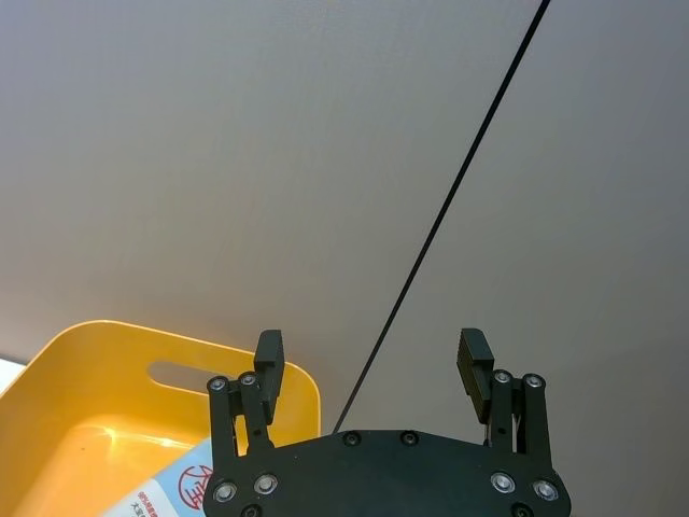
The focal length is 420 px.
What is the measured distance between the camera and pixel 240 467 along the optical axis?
0.113 meters

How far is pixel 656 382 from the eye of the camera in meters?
0.341

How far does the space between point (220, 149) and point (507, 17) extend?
184 millimetres

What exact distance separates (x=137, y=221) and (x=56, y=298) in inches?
4.80

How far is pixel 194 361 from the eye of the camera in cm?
34.9

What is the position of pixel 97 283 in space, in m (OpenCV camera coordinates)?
(-0.204, 0.021, 0.344)

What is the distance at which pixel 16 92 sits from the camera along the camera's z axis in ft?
0.879

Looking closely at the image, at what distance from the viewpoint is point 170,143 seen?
27.6cm

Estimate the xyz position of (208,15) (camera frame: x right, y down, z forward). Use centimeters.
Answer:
(-7.7, -13.6, 23.4)

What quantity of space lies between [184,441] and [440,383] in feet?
0.783

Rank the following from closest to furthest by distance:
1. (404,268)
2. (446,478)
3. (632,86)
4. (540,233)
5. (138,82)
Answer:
1. (446,478)
2. (632,86)
3. (138,82)
4. (540,233)
5. (404,268)

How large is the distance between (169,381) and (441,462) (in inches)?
12.90

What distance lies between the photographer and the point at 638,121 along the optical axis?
0.239 meters

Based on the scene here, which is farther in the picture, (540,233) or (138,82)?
(540,233)

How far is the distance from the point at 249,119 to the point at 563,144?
191mm

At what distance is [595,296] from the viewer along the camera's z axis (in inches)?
11.98

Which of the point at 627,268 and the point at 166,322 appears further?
the point at 166,322

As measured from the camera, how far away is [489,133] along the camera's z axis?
25.2 cm

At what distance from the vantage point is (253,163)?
277 millimetres

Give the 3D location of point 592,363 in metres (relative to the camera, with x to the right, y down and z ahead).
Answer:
(0.198, 0.084, 0.337)

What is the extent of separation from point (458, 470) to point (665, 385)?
0.331 metres

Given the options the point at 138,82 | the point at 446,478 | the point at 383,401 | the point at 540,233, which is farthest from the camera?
the point at 383,401

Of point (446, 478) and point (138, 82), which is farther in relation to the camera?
point (138, 82)
